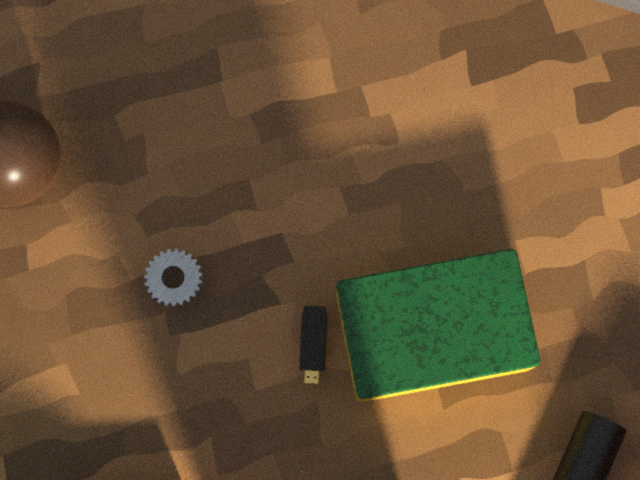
i need the depth for pixel (511, 297)
Say it as you would aloud.
Answer:
Sixty-three centimetres.
please estimate depth for the gear located at (167, 265)
Say it as you would aloud.
Answer:
Sixty-six centimetres.
For this image, determine the depth of pixel (467, 289). Say it as you would aloud.
Answer:
Sixty-three centimetres.
Camera-to-plug located at (313, 343) range? Say it as you would aloud.
Answer:
Sixty-five centimetres.
If I drew a straight line from the sponge located at (437, 325) to the gear located at (167, 265), how long would it be? Say it as you would aloud.
Answer:
Fifteen centimetres.
Tell me the distance from the camera to the sponge located at (437, 325). Say it as you would aloud.
Answer:
Sixty-three centimetres.
